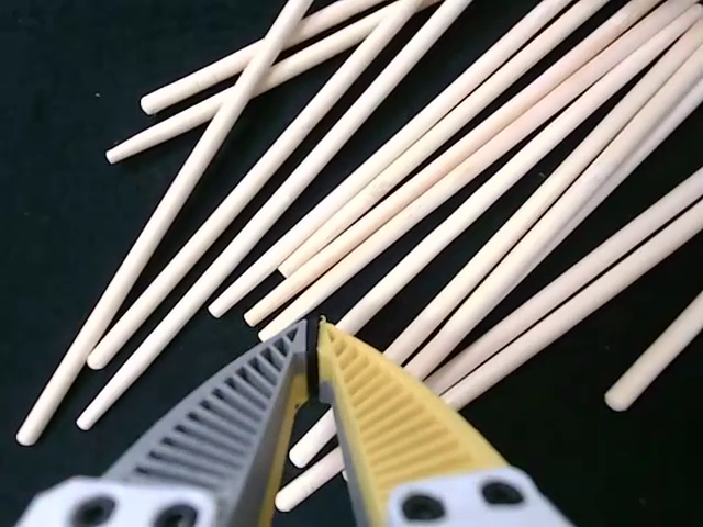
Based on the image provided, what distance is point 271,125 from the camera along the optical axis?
0.499ft

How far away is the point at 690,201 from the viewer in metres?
0.13

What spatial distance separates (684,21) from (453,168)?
0.242 ft

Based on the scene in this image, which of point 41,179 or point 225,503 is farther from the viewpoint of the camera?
point 41,179

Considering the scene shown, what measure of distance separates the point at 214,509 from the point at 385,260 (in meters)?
0.09

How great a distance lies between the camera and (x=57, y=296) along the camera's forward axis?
0.16 m

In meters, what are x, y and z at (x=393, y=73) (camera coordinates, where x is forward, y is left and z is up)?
(0.142, -0.015, 0.052)

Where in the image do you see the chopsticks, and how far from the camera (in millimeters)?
(472, 198), 135 millimeters

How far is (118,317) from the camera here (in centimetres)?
15.0

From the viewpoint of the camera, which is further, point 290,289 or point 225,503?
point 290,289

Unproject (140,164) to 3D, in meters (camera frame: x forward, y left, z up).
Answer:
(0.158, 0.063, 0.029)

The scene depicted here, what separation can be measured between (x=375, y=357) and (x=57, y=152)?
125mm

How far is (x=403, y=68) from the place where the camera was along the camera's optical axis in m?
0.14

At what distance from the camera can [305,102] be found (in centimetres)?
15.1

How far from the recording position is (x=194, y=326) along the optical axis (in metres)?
0.15

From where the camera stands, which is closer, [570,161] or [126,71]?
[570,161]

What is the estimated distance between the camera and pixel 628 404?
123 mm

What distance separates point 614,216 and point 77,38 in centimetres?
17.6
